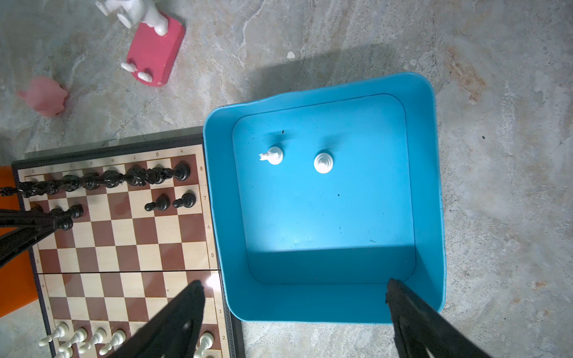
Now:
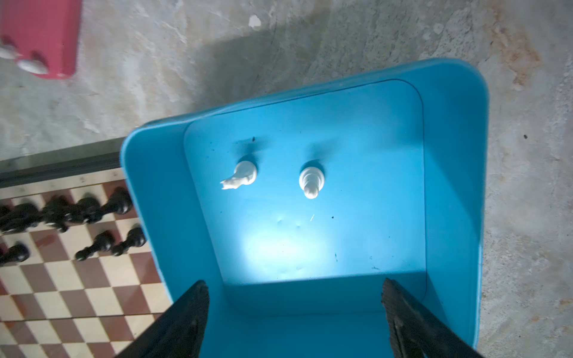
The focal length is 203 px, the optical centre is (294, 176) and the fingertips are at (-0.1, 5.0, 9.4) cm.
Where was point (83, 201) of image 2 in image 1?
[155, 169]
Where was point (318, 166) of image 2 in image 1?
[329, 153]
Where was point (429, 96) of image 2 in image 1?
[407, 104]
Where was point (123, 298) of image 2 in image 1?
[165, 255]
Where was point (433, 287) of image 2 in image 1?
[422, 261]
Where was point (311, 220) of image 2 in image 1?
[320, 196]
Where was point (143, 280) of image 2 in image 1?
[185, 239]
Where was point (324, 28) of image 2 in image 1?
[336, 60]
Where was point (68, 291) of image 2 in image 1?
[123, 247]
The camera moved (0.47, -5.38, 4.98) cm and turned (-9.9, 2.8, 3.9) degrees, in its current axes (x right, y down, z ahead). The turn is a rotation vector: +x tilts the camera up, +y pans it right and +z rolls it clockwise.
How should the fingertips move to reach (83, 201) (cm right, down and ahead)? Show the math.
Match in image 1: (155, 169)
Lens distortion: small
Without the rotation = (155, 169) rotated by (9.9, -2.8, -3.9) degrees = (136, 143)
Disparity in y = 143 − 201 = -58 px
Pixels from centre = 143 − 176 = -33 px
Depth = (focal length × move down − pixels from centre × move ahead) / disparity = (203 × (-5.38) − (-33) × 4.98) / (-58) = (-1092.14 − (-164.34)) / (-58) = -927.8 / (-58) = 16.0 cm
Right of the camera ≈ -16.8 cm
Down from the camera ≈ 1.9 cm
Offset = (right, down, depth) − fingertips = (-16.8, 1.9, 16.0) − (-0.1, 5.0, 9.4) = (-16.7, -3.1, 6.6) cm
Is that point where the fingertips would close? no
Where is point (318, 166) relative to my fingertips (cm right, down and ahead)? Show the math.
Match in image 1: (329, 153)
Lens distortion: small
Without the rotation = (329, 153) rotated by (9.9, -2.8, -3.9) degrees = (317, 115)
Disparity in y = 115 − 166 = -51 px
Pixels from centre = 115 − 176 = -61 px
Depth = (focal length × move down − pixels from centre × move ahead) / disparity = (203 × (-5.38) − (-61) × 4.98) / (-51) = (-1092.14 − (-303.78)) / (-51) = -788.36 / (-51) = 15.5 cm
Right of the camera = (x − centre x) × depth / focal length = (318 − 294) × 15.5 / 203 = 1.8 cm
Down from the camera = (y − centre y) × depth / focal length = (166 − 176) × 15.5 / 203 = -0.8 cm
Offset = (right, down, depth) − fingertips = (1.8, -0.8, 15.5) − (-0.1, 5.0, 9.4) = (1.9, -5.8, 6.1) cm
Is that point where the fingertips would close? no
